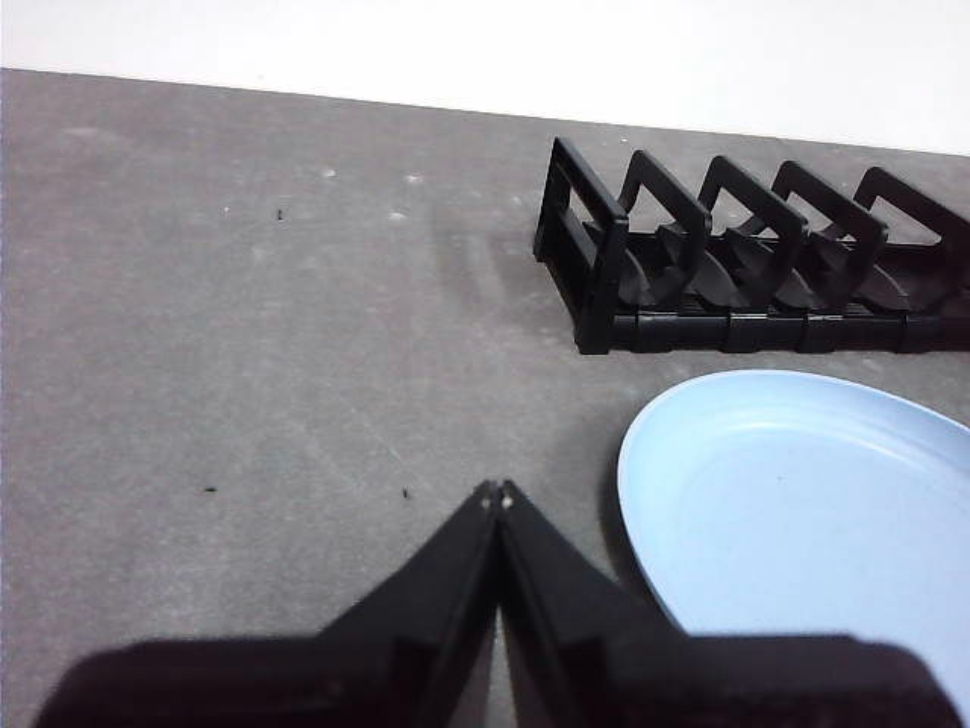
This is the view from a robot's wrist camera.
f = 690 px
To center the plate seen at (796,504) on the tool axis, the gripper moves 0.127 m to the right and 0.087 m down.
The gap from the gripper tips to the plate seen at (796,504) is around 0.208 m.
